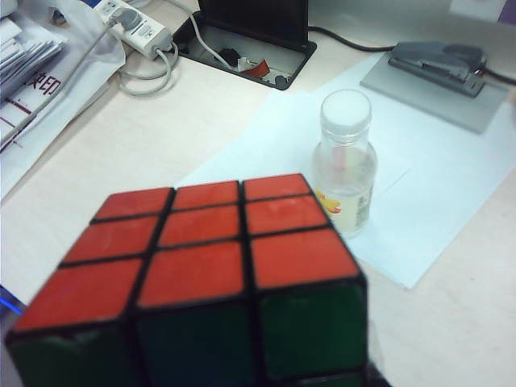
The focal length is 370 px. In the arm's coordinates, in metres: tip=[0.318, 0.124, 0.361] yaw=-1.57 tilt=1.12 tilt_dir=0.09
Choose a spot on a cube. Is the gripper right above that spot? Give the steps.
Cube: at (208, 250)
Going straight down, the gripper lands at: (228, 335)
Error right in the picture ≈ 0.002 m
Error up in the picture ≈ 0.012 m
Picture right, in the arm's axes = (cos(yaw), sin(yaw)) = (cos(-1.57), sin(-1.57)) = (0.001, -1.000)
Picture up, in the arm's axes = (-sin(yaw), cos(yaw)) = (1.000, 0.001)
Move = error right × picture right + error up × picture up = 0.002 × (0.001, -1.000) + 0.012 × (1.000, 0.001) = (0.012, -0.002) m
Goal = tip + move = (0.318, 0.124) + (0.012, -0.002) = (0.330, 0.122) m
Length of the move = √(0.012² + (-0.002)²) = 0.012 m
Lined up (within 0.02 m)? 0.012 < 0.02, so yes
